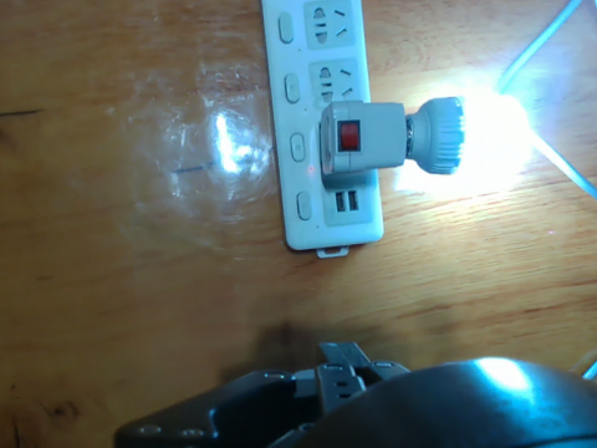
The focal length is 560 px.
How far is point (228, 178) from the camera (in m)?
0.432
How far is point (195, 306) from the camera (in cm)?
43.3
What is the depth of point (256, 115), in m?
0.432
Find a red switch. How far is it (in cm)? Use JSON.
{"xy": [348, 126], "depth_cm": 33.6}
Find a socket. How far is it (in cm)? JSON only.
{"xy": [321, 32], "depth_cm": 39.9}
